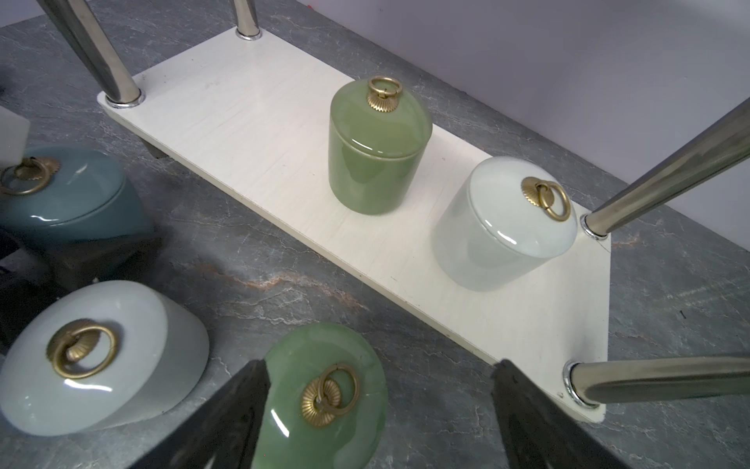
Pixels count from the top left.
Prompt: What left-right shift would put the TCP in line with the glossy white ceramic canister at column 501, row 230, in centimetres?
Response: Right: 7.3cm.

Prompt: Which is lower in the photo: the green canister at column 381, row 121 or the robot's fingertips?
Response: The robot's fingertips.

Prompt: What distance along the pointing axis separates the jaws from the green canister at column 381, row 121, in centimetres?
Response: About 12.3cm.

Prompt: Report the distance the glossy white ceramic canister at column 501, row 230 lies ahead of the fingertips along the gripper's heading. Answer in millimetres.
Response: About 78mm.

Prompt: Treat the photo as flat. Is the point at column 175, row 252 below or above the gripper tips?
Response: Above.

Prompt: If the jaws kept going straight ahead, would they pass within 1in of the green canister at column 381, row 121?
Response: No.

